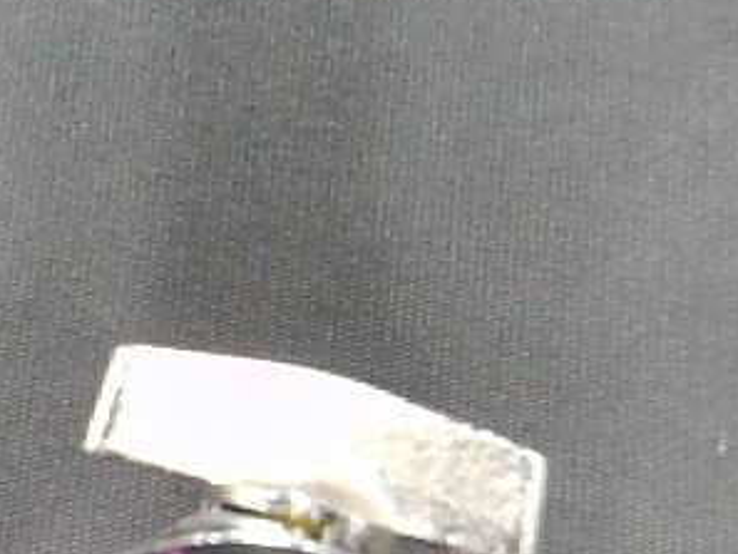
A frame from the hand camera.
How far is the surface at <682, 207> from where the picture was taken? Write numbers in words.
Answer:
Thirty-four centimetres
I want to know how far the surface at <26, 403> is from the camera. Write numbers in words.
Answer:
Thirty centimetres
Is the surface at <634, 98> out past 64 centimetres from the camera? Return a boolean.
Answer:
False
In three-dimensional space, how far apart are the surface at <214, 60> and the surface at <351, 108>? Write numbers in words.
Answer:
Four centimetres
What is the depth value of the surface at <214, 60>? Write numbers in words.
Answer:
Thirty-three centimetres
Could you estimate how far the surface at <351, 108> is from the camera? Write numbers in words.
Answer:
Thirty-three centimetres
How far from the camera would you say the surface at <490, 391> is? Write numbers in words.
Answer:
Thirty-two centimetres
